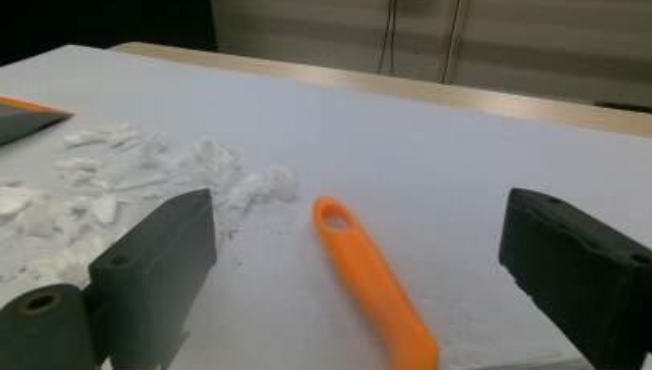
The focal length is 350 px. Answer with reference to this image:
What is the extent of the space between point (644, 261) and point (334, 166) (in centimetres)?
21.4

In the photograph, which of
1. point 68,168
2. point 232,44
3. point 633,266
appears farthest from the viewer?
point 232,44

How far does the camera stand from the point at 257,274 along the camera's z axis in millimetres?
192

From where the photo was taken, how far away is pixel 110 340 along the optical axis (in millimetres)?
60

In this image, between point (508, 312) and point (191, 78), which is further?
point (191, 78)

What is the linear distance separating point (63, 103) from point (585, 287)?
0.461 m

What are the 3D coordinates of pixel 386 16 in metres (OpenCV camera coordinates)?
(0.228, -0.637, 1.314)

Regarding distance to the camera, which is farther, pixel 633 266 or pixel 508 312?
pixel 508 312

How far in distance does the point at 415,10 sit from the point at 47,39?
120.8cm

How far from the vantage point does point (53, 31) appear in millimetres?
1045

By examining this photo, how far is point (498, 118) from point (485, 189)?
114 millimetres

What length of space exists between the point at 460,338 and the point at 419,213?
84mm

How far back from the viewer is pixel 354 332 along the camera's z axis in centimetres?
16.4

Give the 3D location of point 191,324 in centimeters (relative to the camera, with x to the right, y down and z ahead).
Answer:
(-6.5, 6.7, 16.8)

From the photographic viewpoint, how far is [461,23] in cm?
125.6

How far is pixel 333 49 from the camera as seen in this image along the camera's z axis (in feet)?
4.816

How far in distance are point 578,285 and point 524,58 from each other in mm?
1431

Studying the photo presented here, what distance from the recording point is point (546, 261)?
7.9 cm

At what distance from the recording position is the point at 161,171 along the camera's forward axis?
0.267 meters

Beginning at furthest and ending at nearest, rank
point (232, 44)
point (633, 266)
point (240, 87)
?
point (232, 44)
point (240, 87)
point (633, 266)

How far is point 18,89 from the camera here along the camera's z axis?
0.401 m

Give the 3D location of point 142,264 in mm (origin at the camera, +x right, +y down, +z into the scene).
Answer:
(-32, 14, 61)

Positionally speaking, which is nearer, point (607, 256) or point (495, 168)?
point (607, 256)
